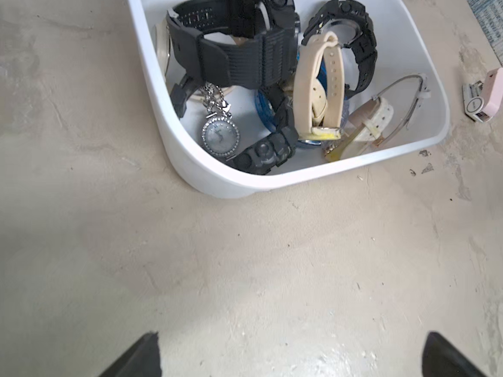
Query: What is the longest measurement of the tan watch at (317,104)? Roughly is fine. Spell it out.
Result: sixty-five millimetres
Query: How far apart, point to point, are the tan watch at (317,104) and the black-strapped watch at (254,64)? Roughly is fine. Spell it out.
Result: fifty-two millimetres
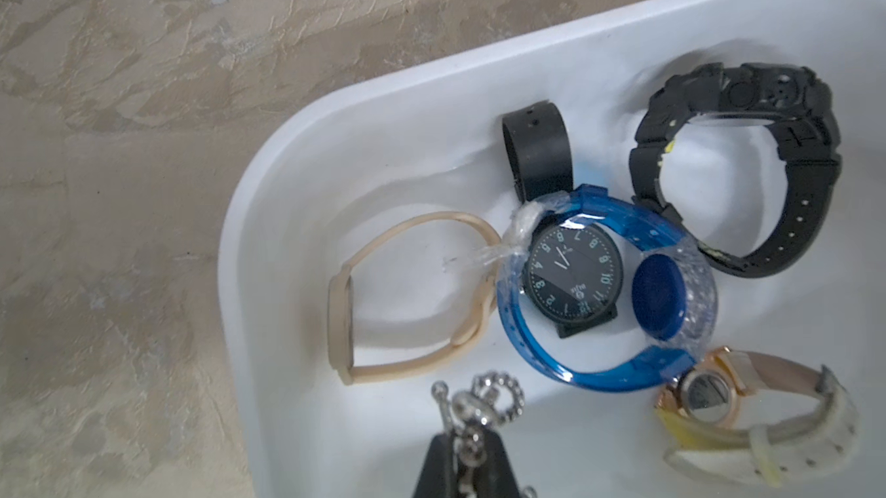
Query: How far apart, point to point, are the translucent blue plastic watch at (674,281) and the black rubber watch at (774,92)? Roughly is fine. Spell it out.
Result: seventy millimetres
